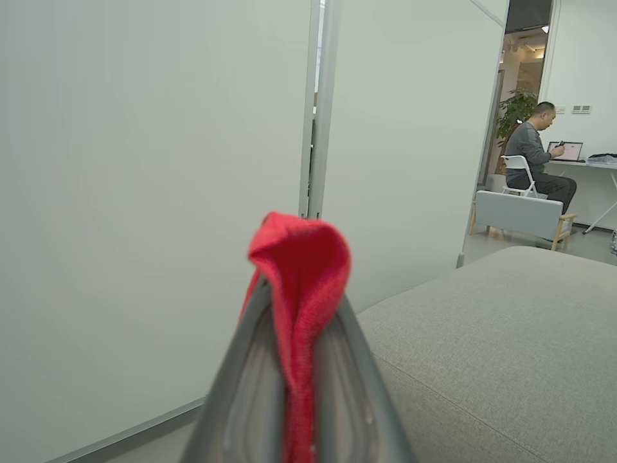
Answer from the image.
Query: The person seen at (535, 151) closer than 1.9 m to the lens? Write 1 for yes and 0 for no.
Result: 0
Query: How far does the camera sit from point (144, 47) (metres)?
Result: 0.472 m.
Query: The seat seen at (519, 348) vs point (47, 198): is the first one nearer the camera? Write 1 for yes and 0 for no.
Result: 0
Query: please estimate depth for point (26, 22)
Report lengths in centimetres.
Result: 36.5 cm.
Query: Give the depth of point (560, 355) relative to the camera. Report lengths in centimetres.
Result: 52.3 cm.
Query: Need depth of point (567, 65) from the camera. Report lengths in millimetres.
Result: 3450 mm.
